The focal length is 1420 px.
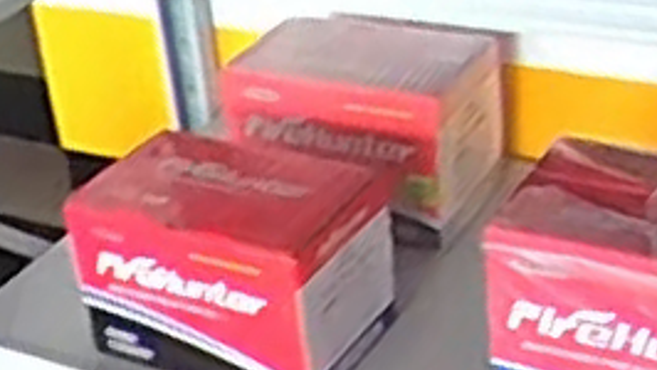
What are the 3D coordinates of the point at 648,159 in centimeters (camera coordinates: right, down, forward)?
(28.1, -2.3, 125.5)

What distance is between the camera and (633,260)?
1.14 metres

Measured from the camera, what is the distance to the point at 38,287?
4.943ft

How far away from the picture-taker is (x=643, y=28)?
998mm

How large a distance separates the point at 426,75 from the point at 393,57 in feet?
0.15

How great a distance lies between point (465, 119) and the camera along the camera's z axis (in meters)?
1.67

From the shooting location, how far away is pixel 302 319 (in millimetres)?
1362

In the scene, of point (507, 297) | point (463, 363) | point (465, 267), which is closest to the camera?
point (507, 297)

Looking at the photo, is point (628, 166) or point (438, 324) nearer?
point (628, 166)

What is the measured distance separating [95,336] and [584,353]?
543 millimetres

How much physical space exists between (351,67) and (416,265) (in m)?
0.23

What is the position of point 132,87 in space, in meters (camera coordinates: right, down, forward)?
(-0.281, -0.140, 2.031)

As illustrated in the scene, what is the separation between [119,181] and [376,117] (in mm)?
295

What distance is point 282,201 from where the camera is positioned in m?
1.41

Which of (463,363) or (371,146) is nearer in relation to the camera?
(463,363)

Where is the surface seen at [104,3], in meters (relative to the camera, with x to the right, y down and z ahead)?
(-0.298, -0.242, 1.894)

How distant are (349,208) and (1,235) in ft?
1.49

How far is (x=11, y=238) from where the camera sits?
1.71 metres

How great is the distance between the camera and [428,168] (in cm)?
156.8

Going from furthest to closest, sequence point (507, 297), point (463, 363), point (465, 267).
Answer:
1. point (465, 267)
2. point (463, 363)
3. point (507, 297)

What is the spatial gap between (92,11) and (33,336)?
56.2cm

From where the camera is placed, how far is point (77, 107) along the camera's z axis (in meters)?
2.14
